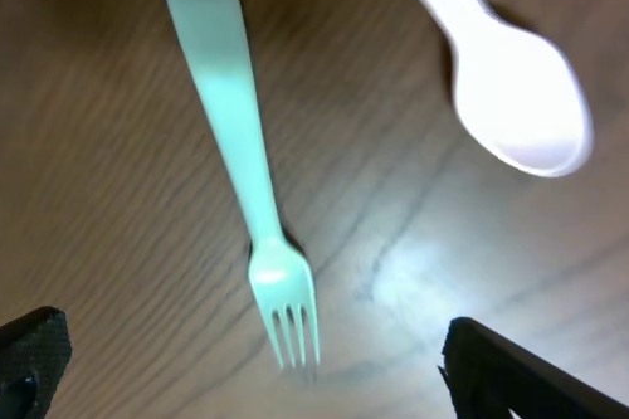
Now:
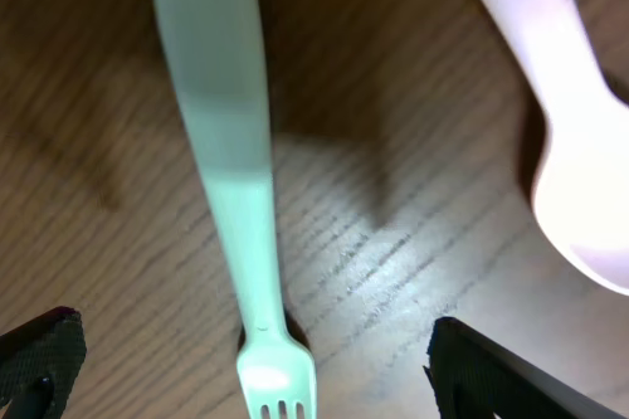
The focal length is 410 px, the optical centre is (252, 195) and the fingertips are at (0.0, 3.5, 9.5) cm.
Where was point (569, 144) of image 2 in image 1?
[475, 65]
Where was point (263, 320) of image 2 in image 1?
[265, 229]
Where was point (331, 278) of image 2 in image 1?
[317, 192]
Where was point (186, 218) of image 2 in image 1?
[200, 151]
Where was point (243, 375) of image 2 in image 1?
[255, 283]
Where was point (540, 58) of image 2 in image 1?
out of view
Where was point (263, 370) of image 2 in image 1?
[270, 276]
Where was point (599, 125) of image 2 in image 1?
[493, 45]
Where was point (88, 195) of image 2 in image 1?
[123, 141]
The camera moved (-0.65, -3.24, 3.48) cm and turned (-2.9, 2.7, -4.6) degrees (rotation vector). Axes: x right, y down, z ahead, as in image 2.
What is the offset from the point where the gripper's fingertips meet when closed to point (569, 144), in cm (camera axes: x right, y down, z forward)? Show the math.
Same point in image 1: (475, 65)
Lens distortion: small
With the camera's turn undone = (475, 65) rotated by (2.9, -2.7, 4.6) degrees = (464, 63)
Parallax in x = 464 - 569 = -105 px
Pixels from centre = 464 - 252 = 212 px
Depth = (focal length × move right - pixels from centre × move ahead) / parallax = (410 × (-0.65) - 212 × 3.48) / (-105) = (-266.5 - 737.76) / (-105) = -1004.26 / (-105) = 9.6 cm
Right of the camera = (x - centre x) × depth / focal length = (569 - 252) × 9.6 / 410 = 7.4 cm
Down from the camera = (y - centre y) × depth / focal length = (144 - 195) × 9.6 / 410 = -1.2 cm
From the fingertips = (right, down, depth) - fingertips = (7.4, -1.2, 9.6) - (0.0, 3.5, 9.5) = (7.4, -4.7, 0.1) cm
Is that point where the fingertips would close? no
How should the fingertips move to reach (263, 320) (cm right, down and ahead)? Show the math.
Same point in image 1: (265, 229)
Lens distortion: small
With the camera's turn undone = (265, 229) rotated by (2.9, -2.7, 4.6) degrees = (244, 208)
Parallax in y = 208 - 320 = -112 px
Pixels from centre = 208 - 195 = 13 px
Depth = (focal length × move down - pixels from centre × move ahead) / parallax = (410 × (-3.24) - 13 × 3.48) / (-112) = (-1328.4 - 45.24) / (-112) = -1373.64 / (-112) = 12.3 cm
Right of the camera = (x - centre x) × depth / focal length = (263 - 252) × 12.3 / 410 = 0.3 cm
Down from the camera = (y - centre y) × depth / focal length = (320 - 195) × 12.3 / 410 = 3.8 cm
From the fingertips = (right, down, depth) - fingertips = (0.3, 3.8, 12.3) - (0.0, 3.5, 9.5) = (0.3, 0.3, 2.8) cm
Is that point where the fingertips would close? no
